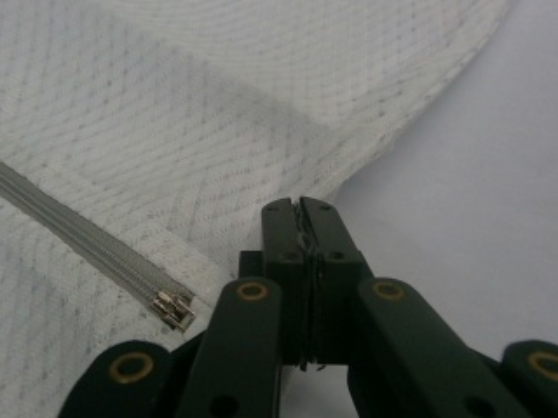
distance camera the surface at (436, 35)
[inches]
Approx. 6.9 in

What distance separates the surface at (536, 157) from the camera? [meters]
Approx. 0.154 m

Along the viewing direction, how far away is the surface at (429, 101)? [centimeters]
Approx. 15.6 cm

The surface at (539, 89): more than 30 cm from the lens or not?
Nope

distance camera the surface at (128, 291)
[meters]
Approx. 0.100 m

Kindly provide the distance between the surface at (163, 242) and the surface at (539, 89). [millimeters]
Approx. 169 mm

